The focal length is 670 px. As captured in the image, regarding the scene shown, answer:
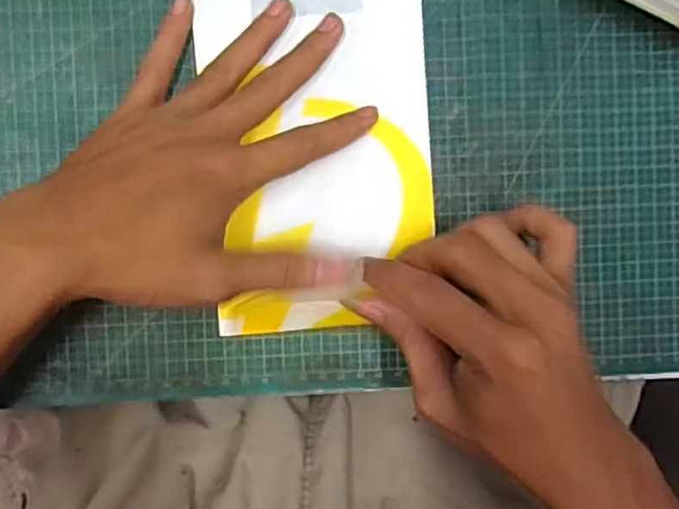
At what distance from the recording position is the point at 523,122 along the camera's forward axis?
355 millimetres

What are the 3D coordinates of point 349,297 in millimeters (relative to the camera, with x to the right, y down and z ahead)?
(4, 21, 331)

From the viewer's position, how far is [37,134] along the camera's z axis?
0.317 metres

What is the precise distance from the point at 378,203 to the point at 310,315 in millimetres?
67

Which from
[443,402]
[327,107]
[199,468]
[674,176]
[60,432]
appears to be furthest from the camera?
[199,468]

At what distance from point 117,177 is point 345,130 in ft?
0.371

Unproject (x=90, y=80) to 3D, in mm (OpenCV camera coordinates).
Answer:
(-124, -86, 320)

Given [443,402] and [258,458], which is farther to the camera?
[258,458]

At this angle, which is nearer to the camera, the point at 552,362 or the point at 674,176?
the point at 552,362

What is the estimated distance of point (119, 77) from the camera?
0.321 m

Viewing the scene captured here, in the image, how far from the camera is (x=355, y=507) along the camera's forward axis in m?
0.454

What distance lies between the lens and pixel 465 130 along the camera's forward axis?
13.81 inches

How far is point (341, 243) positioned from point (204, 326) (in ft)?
0.268

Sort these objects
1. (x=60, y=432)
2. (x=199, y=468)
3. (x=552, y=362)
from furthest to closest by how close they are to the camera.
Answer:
(x=199, y=468) → (x=60, y=432) → (x=552, y=362)

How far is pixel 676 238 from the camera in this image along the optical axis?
0.372m

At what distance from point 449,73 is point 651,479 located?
0.212m

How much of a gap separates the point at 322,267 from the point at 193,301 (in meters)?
0.057

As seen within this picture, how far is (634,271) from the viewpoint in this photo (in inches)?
14.53

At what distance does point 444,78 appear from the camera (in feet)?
1.144

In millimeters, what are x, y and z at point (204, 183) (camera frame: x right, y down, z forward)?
(-58, -30, 278)

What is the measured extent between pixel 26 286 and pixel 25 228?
2.3cm

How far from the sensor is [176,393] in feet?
1.100

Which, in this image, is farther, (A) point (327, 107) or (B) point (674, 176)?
(B) point (674, 176)
